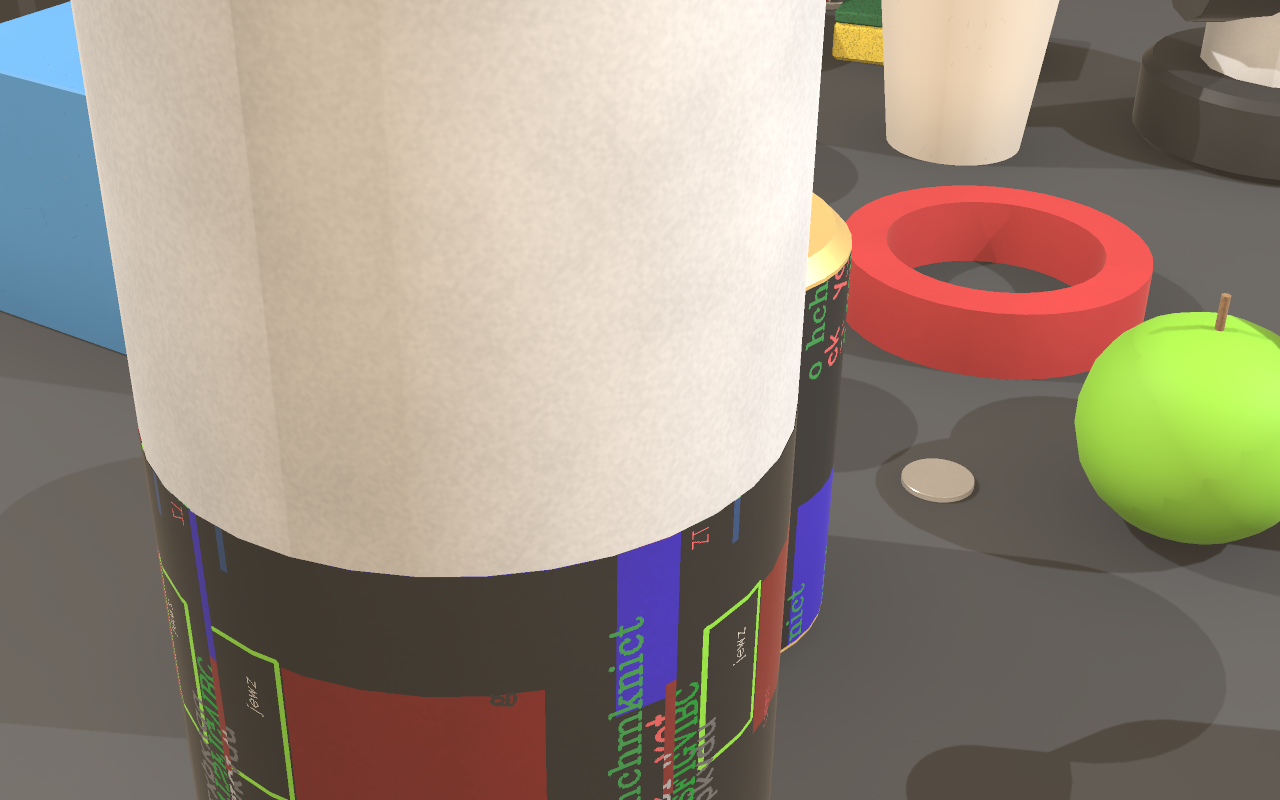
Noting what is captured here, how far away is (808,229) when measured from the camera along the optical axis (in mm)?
206

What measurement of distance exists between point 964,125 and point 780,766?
15.19 inches

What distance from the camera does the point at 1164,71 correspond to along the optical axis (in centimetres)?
71.7

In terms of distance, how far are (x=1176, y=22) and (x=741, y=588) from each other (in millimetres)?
768

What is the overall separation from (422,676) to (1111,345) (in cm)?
31.5

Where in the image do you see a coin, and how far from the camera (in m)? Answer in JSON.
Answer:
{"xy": [937, 480], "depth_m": 0.491}

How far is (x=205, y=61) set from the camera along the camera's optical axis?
164 mm

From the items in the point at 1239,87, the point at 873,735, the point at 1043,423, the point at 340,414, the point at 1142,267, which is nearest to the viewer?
the point at 340,414

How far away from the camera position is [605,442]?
0.18m

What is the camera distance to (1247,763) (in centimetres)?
39.0

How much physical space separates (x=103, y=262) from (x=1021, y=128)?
0.39 m

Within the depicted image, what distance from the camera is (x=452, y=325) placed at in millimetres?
173

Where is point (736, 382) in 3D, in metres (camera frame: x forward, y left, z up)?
(0.194, -0.011, 0.002)

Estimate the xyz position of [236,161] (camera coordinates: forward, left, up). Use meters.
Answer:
(0.168, 0.041, 0.024)

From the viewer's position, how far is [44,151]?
0.53 metres

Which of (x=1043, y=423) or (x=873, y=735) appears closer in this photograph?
(x=873, y=735)

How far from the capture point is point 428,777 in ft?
0.67
